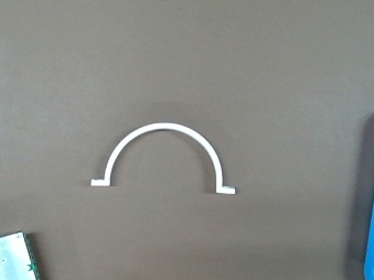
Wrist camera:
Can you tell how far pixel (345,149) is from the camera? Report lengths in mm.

635 mm

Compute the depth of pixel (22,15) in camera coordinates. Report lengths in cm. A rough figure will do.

59 cm

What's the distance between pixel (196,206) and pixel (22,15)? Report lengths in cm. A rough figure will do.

36 cm

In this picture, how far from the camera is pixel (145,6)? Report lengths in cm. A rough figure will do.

61 cm

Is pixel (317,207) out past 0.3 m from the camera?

yep

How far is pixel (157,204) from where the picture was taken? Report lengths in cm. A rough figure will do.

61 cm

